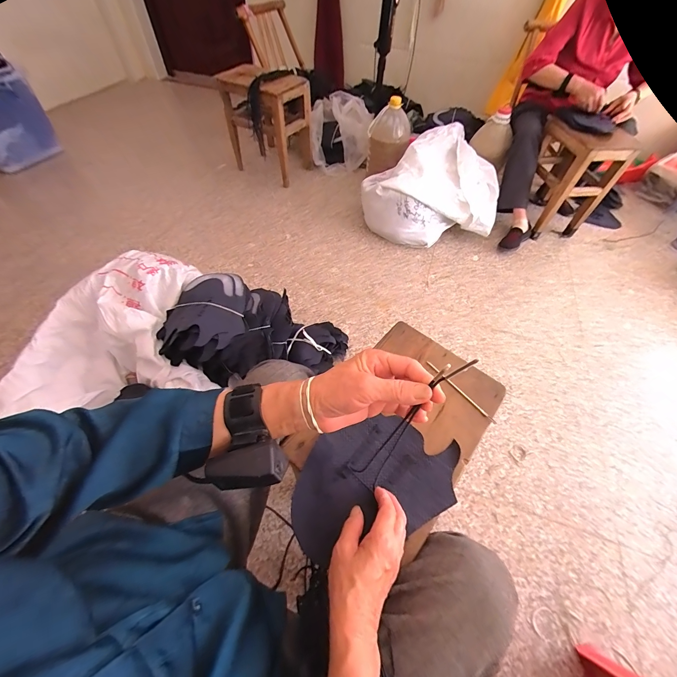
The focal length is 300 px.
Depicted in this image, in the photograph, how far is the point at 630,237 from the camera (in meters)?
1.468

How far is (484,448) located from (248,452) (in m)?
0.807

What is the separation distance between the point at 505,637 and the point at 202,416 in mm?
381

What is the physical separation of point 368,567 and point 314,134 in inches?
66.97

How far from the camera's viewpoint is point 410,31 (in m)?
1.434

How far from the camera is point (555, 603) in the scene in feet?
2.213

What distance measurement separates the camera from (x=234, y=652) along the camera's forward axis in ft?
0.894

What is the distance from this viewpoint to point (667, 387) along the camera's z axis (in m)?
1.011

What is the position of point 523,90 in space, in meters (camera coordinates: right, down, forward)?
(0.902, -1.207, 1.456)

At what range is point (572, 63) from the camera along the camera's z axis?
1.224 meters

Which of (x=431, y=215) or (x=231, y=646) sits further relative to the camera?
(x=431, y=215)

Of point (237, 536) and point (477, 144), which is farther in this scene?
point (477, 144)

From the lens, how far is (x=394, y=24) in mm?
1330

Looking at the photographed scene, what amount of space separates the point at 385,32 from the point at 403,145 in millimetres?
467

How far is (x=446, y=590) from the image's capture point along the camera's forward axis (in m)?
0.325

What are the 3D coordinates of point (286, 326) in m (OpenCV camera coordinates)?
(-0.152, -0.034, 0.883)

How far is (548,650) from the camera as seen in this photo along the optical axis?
631 millimetres

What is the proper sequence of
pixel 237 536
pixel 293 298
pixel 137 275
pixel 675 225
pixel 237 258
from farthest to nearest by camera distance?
1. pixel 675 225
2. pixel 237 258
3. pixel 293 298
4. pixel 137 275
5. pixel 237 536

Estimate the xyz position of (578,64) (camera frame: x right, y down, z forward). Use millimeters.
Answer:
(986, -1128, 1232)

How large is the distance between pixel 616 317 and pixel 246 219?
1609 millimetres

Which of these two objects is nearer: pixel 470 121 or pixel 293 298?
pixel 293 298

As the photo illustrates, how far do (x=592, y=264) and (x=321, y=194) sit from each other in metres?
1.295

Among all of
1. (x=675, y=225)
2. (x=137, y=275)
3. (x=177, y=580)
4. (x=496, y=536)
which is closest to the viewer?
(x=177, y=580)
